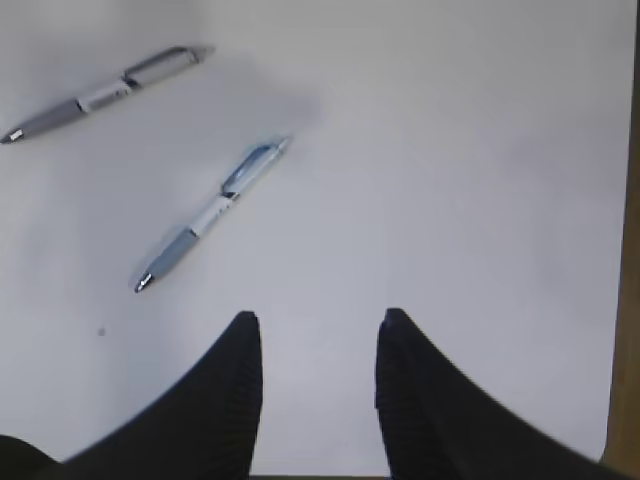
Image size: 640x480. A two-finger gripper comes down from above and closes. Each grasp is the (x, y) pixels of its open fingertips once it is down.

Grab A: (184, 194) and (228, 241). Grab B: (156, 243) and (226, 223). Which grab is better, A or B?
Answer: A

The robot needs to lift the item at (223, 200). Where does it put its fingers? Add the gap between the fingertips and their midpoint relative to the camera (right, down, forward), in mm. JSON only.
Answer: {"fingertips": [[182, 182], [252, 230]], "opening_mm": 58, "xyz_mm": [-73, -10, 344]}

